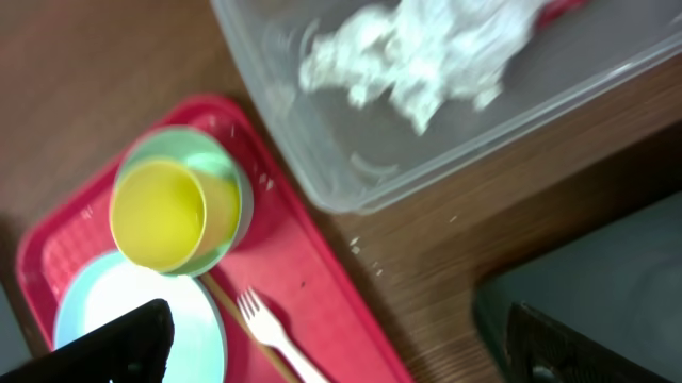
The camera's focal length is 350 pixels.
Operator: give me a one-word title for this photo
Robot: tableware
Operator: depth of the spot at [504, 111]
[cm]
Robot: 26.3
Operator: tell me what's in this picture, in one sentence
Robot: a red tray with cups, a plate, a white fork and a thin brown stick sits on a wooden surface next to a clear plastic bin holding something white and crumpled.
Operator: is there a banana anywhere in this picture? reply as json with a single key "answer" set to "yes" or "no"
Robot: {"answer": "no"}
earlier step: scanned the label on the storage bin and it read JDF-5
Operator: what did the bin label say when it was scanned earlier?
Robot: it read JDF-5
